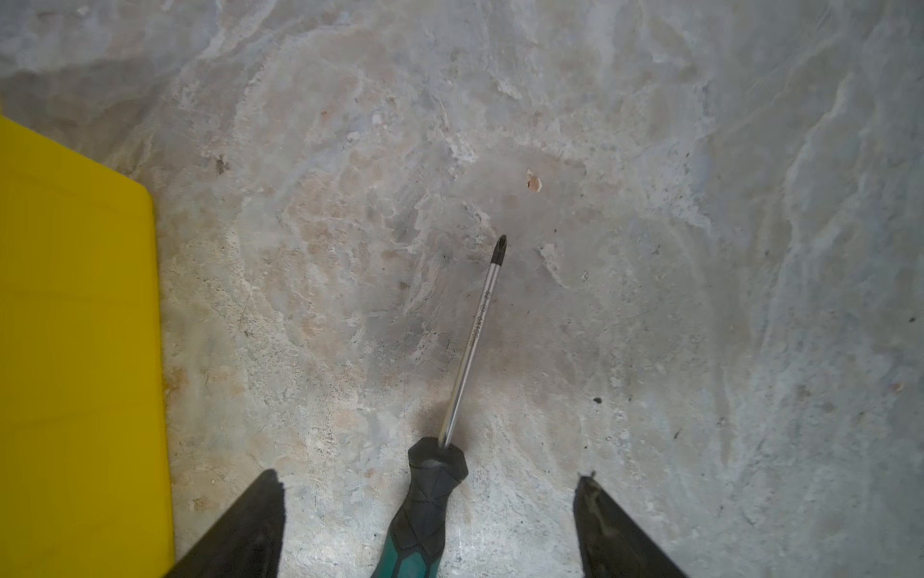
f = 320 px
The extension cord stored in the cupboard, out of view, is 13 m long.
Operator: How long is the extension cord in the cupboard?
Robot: The extension cord is 13 m long.
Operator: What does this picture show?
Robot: A screwdriver with a black and teal handle lies on a mottled grey surface, with a yellow object at the left and two dark gripper fingers at the bottom.
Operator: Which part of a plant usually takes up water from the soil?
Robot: The roots usually take up water from the soil.
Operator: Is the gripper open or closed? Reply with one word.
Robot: Open
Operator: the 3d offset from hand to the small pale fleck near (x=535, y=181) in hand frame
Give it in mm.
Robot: Right by 48mm, up by 63mm and forward by 120mm.
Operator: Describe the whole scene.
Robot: The camera looks down at a worn, mottled grey surface with pale and brownish marks. A screwdriver lies on it with its metal shaft pointing towards the top of the view and its black and teal handle near the bottom edge. A bright yellow object fills part of the left side, and two dark gripper fingers reach in from the bottom.
